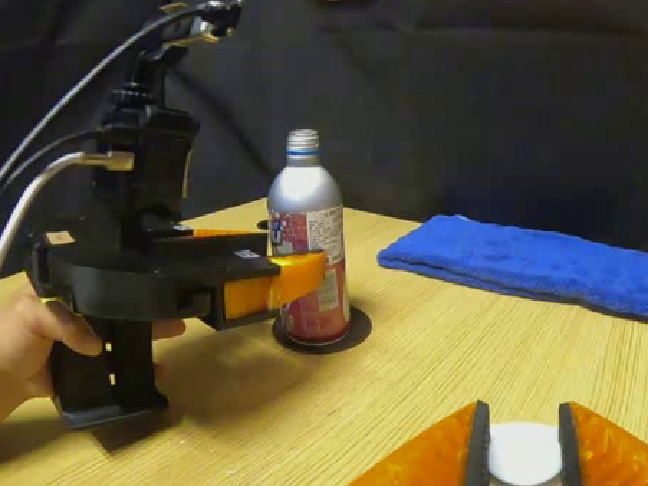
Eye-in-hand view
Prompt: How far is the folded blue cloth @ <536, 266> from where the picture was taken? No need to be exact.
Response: The folded blue cloth @ <536, 266> sits about 506 mm away.

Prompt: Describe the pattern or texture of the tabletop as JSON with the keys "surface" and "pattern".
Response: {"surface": "tabletop", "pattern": "light wood grain with fine streaks"}

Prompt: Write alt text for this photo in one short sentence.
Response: A hand holds a black gripper with orange fingers around a silver and red bottle on a wooden table, with a blue cloth nearby.

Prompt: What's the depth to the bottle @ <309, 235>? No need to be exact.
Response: I'd say 382 mm.

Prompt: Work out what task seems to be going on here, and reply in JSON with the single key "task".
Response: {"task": "using a hand-held gripper to grasp or place a bottle"}

